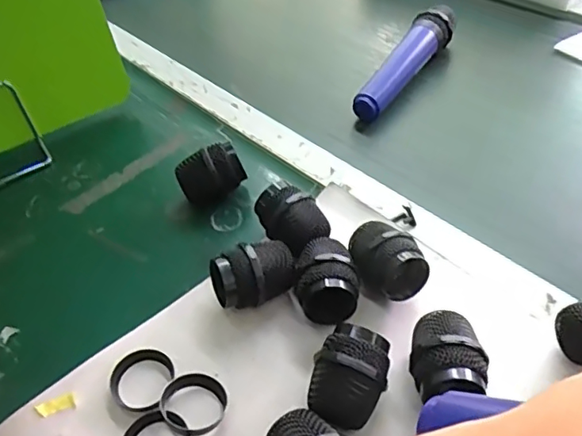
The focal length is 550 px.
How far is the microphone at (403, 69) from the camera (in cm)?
62.5
